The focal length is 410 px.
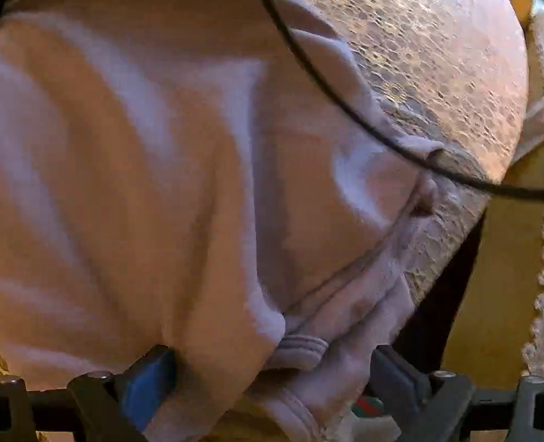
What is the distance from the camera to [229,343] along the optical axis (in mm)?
132

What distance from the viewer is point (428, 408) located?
7.6cm

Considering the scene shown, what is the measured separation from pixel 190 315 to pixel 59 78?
0.130 m

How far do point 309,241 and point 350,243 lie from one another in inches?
0.68

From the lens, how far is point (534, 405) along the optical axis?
0.069 metres

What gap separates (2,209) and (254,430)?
13.2 cm

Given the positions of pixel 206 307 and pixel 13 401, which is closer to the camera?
pixel 13 401

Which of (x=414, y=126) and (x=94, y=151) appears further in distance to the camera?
(x=414, y=126)

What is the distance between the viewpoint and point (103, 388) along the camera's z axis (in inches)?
3.42

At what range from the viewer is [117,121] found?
0.517ft

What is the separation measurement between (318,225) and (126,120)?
0.090 metres

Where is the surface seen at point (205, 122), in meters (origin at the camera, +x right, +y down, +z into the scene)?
(-0.027, -0.040, 0.163)

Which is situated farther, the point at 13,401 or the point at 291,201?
the point at 291,201

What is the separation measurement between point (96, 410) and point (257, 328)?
6.6 cm

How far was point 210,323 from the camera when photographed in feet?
0.440

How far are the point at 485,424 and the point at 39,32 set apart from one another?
250 millimetres

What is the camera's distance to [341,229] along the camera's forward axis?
0.168 m

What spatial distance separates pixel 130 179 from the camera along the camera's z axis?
0.151m

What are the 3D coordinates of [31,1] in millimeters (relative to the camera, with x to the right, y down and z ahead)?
(-141, -133, 187)

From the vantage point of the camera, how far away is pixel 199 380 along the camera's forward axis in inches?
5.08

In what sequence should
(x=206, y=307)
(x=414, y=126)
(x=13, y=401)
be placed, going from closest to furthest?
(x=13, y=401), (x=206, y=307), (x=414, y=126)

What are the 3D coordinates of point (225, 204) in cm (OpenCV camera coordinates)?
(-1.7, -0.6, 14.8)

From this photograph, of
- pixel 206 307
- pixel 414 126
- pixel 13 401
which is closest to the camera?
pixel 13 401
